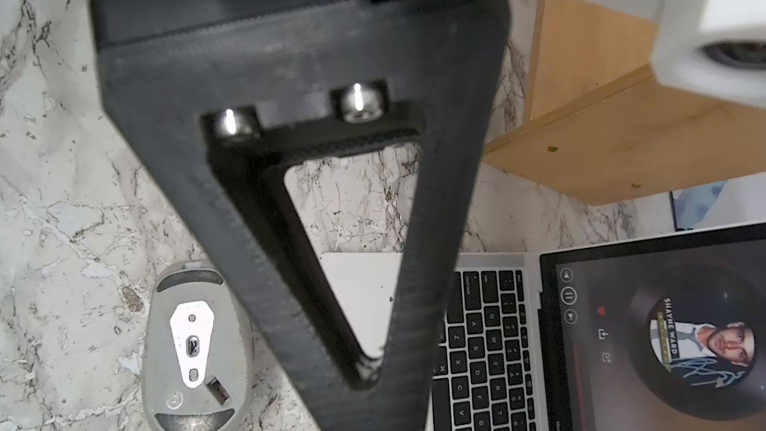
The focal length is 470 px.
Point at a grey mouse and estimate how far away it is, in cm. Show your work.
Pixel: (196, 349)
Opposite edges: (144, 355), (250, 355)
Apparent size = 250 - 144 = 106 px
Real size ≈ 6.3 cm
Distance = focal length × real size / apparent size = 470 × 6.3 / 106 = 27.9 cm
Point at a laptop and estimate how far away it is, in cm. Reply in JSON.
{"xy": [652, 419], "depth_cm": 35.1}
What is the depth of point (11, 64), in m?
0.303
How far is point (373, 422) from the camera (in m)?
0.090
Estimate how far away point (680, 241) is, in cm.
34.6
